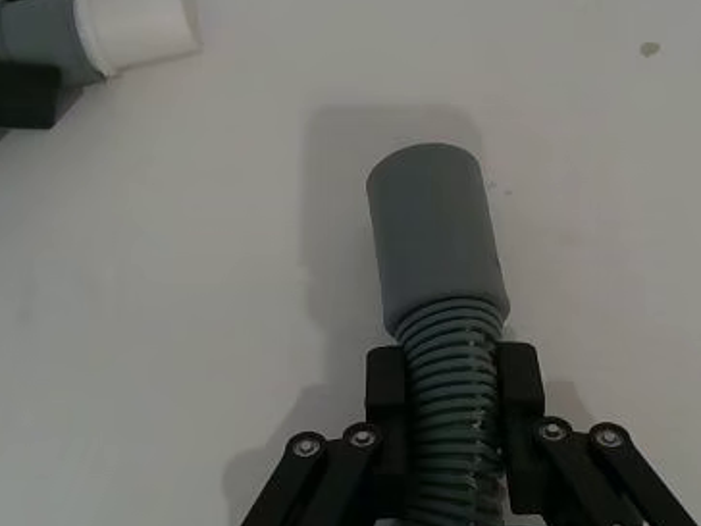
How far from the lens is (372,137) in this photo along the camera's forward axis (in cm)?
18.1

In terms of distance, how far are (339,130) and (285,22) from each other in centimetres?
3.6

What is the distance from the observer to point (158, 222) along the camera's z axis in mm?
181

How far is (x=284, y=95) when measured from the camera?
0.190 m

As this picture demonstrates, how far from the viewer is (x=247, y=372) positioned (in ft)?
0.536

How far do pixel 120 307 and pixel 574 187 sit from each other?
10.6cm

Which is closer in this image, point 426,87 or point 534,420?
point 534,420

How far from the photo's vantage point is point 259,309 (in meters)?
0.169

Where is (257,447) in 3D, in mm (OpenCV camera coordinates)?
(-19, 38, 157)

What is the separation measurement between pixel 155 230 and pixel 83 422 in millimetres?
46

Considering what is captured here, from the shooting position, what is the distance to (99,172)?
189 mm

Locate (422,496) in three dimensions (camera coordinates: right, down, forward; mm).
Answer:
(15, 47, 150)

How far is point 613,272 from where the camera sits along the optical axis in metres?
0.160

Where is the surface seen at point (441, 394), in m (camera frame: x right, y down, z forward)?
(0.019, 0.027, 0.156)

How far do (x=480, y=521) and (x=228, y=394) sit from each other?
59mm

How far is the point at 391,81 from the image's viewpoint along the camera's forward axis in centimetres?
18.7

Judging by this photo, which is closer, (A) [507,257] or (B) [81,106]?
(A) [507,257]

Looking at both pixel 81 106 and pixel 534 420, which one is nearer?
pixel 534 420

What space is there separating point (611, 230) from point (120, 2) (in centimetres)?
12.8

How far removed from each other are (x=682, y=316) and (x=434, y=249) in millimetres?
54

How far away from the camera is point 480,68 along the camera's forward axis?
18.5 cm
